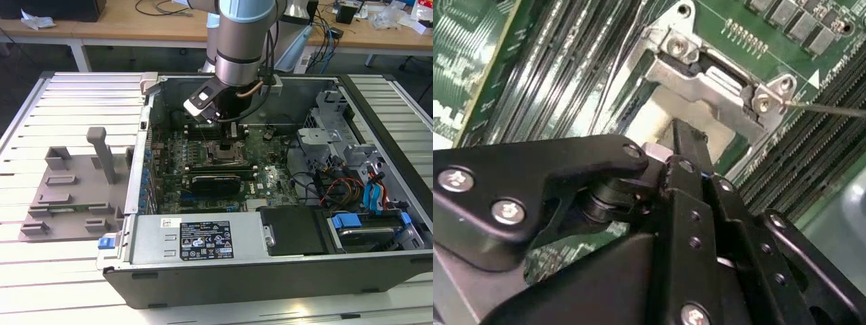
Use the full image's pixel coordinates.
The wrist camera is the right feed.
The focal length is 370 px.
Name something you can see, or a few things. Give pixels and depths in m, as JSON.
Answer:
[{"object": "pale cpu", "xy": [656, 119], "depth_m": 0.164}]

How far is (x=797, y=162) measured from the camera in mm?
178

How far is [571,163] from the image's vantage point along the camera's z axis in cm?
9.4

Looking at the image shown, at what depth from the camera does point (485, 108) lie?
0.496 feet

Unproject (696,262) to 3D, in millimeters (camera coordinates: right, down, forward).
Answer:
(10, 21, 76)

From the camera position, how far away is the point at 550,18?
0.150 metres

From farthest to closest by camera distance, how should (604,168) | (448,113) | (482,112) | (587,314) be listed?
(448,113), (482,112), (604,168), (587,314)

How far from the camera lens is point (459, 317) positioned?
0.207 feet

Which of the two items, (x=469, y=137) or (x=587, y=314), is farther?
(x=469, y=137)

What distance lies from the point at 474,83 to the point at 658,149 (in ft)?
0.302

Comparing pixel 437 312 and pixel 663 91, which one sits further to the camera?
pixel 663 91

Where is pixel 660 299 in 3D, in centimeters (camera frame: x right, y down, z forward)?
(0.2, 2.4, 6.5)

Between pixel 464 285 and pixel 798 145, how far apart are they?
0.157 m

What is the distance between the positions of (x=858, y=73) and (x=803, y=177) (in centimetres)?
5.5

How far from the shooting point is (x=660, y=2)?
0.149 m

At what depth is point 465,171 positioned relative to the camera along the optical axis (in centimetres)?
7.3

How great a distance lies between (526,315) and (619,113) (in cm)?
12.0

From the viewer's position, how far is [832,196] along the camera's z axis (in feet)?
0.626
